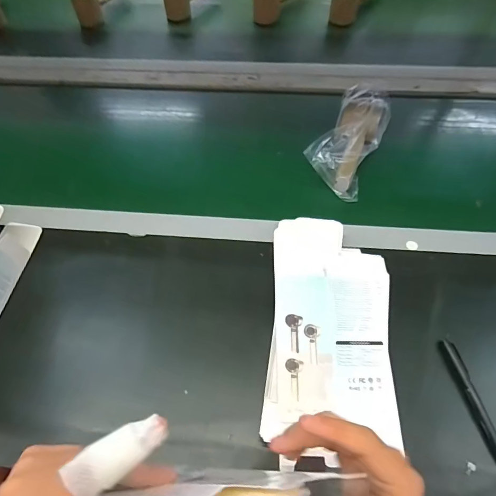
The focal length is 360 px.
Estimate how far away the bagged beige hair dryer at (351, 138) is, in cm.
55.4
